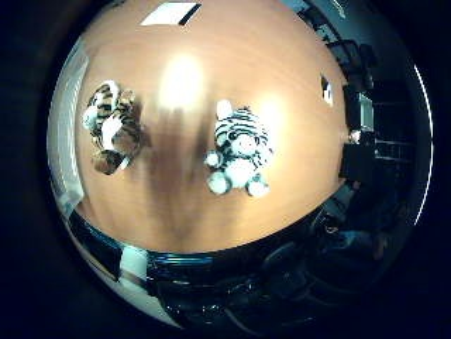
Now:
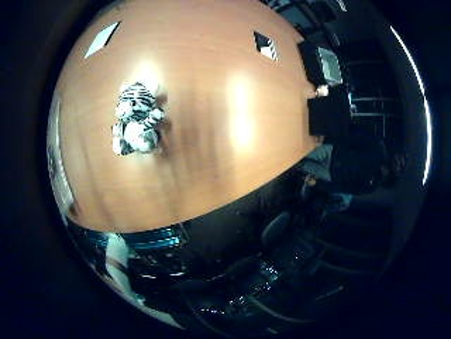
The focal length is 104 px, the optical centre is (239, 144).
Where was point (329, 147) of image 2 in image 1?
[350, 189]
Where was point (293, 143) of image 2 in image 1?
[328, 184]
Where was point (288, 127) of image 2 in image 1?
[328, 170]
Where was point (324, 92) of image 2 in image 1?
[357, 137]
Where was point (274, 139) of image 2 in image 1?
[318, 180]
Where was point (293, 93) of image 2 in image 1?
[337, 138]
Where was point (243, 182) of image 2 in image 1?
[290, 216]
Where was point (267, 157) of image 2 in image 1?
[310, 196]
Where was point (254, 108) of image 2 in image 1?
[314, 152]
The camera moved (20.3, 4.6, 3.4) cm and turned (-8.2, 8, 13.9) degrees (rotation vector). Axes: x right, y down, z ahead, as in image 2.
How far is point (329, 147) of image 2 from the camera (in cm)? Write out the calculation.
Match in image 1: (350, 189)
Lens distortion: too large to triangulate
Depth ≈ 78.4 cm
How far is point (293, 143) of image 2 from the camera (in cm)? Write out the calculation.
Match in image 1: (328, 184)
Lens distortion: too large to triangulate
Depth ≈ 57.7 cm
